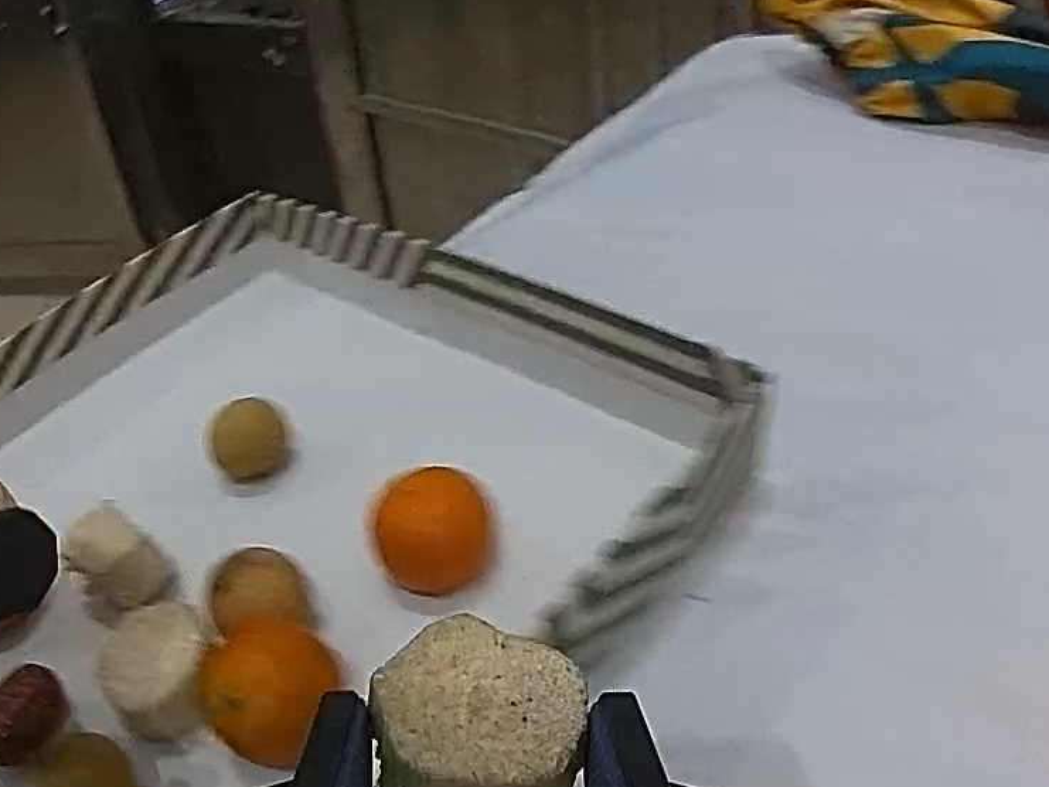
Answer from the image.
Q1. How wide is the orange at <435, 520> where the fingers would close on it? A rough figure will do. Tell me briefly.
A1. The breadth of the orange at <435, 520> is about 0.03 m.

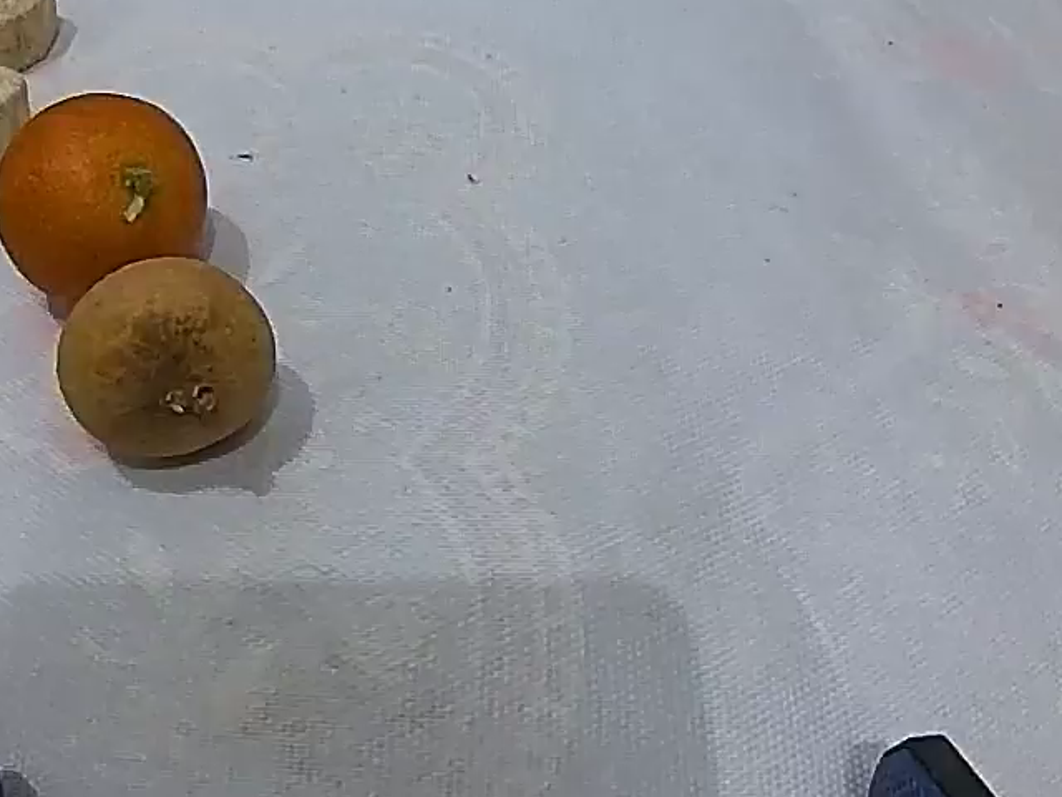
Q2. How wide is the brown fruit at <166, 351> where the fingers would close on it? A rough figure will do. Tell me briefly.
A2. The breadth of the brown fruit at <166, 351> is about 0.03 m.

